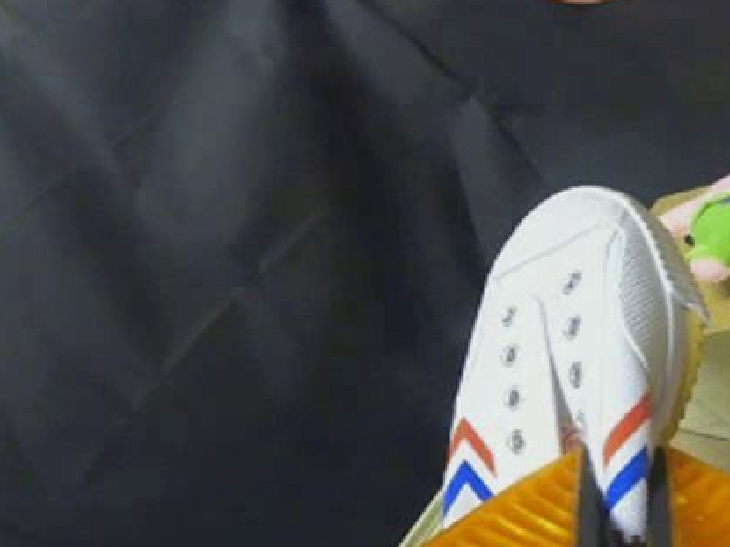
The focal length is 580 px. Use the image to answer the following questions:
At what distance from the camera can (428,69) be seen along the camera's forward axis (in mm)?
964

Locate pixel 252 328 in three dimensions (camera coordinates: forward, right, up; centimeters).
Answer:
(88.3, -17.9, -9.3)

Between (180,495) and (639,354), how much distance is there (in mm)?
870

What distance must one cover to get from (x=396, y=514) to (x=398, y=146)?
72.6cm

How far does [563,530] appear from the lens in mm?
94

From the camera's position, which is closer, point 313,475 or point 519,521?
point 519,521

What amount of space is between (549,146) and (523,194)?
0.126 m

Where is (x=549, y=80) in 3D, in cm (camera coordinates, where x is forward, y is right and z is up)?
(84.6, 27.6, 35.9)

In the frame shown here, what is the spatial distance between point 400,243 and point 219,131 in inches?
14.63

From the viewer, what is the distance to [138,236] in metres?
0.827

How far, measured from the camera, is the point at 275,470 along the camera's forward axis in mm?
876

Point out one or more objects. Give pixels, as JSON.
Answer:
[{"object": "white shoe", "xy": [579, 345]}]

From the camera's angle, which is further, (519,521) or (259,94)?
(259,94)

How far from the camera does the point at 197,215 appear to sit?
858 millimetres

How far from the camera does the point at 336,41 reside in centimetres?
93.3

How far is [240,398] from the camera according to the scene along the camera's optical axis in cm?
86.8

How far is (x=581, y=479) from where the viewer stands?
0.110 m

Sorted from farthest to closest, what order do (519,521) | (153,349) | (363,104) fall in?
(363,104)
(153,349)
(519,521)
